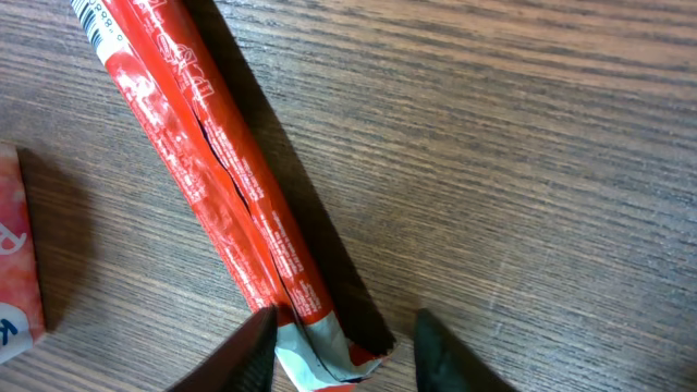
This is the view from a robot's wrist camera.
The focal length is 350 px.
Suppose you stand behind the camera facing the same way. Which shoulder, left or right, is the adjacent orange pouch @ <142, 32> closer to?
Left

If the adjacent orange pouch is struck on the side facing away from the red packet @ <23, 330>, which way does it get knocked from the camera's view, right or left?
Left

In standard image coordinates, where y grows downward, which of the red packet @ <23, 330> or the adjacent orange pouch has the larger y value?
The red packet

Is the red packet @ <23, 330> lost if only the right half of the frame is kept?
Yes

